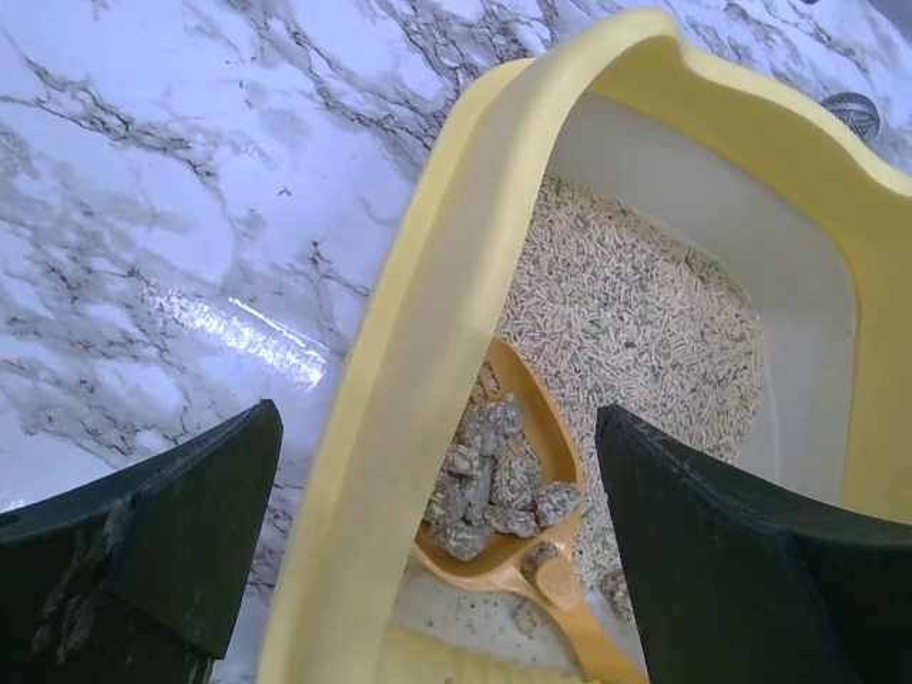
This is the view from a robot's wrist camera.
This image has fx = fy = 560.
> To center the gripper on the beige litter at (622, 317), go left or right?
right
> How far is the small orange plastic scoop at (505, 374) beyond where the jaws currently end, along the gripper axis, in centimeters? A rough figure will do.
approx. 11 centimeters
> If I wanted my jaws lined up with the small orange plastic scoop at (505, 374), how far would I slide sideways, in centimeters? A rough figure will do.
3 centimeters right
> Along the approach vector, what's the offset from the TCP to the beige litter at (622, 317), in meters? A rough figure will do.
approx. 0.15 meters
